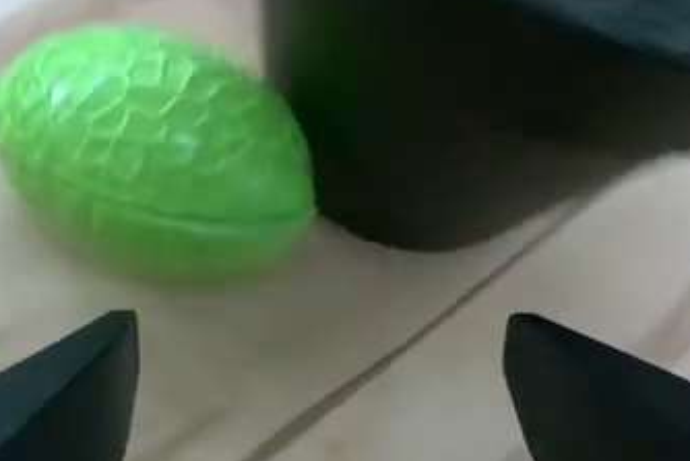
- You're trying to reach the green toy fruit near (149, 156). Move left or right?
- Left.
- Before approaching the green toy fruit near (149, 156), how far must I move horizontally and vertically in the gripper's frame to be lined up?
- 3.4 centimeters to the left, 2.1 centimeters up.
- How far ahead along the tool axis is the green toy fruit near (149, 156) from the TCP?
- About 4.0 centimeters.
